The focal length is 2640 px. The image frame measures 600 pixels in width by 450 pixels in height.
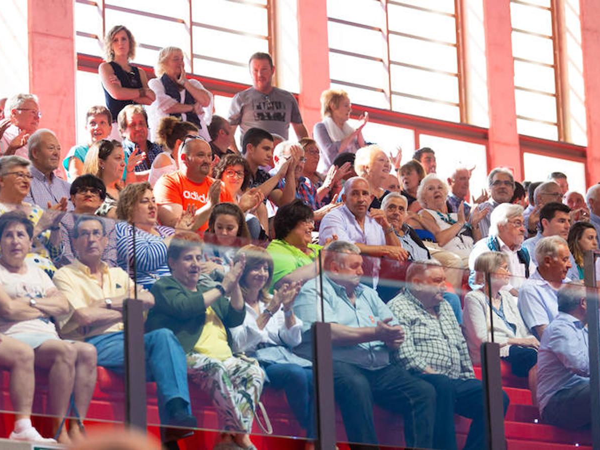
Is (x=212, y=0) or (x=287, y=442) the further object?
(x=212, y=0)

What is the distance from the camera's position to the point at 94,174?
1546 centimetres

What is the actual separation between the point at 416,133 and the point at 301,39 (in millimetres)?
2549

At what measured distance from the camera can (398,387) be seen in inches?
528

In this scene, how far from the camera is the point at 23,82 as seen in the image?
80.9 feet

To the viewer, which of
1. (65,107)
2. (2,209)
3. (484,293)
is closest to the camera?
(2,209)

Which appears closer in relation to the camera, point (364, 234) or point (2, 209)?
point (2, 209)

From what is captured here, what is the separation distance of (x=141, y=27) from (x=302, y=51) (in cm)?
277

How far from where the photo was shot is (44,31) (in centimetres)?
2514

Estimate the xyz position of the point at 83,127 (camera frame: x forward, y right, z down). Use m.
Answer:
(25.33, -2.07, -0.93)

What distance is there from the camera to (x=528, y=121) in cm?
3413

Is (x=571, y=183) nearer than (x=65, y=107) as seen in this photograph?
No

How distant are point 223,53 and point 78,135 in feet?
13.3

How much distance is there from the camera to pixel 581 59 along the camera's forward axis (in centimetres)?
3497

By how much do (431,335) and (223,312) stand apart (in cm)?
165

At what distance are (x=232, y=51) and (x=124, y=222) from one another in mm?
17129

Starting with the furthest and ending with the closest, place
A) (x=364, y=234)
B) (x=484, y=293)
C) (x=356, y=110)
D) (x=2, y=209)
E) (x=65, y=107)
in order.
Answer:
(x=356, y=110) > (x=65, y=107) > (x=364, y=234) > (x=484, y=293) > (x=2, y=209)

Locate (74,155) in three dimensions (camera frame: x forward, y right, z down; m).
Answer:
(17.83, -1.52, -0.47)

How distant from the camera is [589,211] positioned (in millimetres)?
23713

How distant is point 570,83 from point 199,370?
23.1 m

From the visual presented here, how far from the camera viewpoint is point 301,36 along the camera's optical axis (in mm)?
29653

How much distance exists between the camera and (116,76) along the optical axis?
2013 cm

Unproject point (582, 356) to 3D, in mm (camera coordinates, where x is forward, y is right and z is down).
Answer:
(14718, 1571, 733)
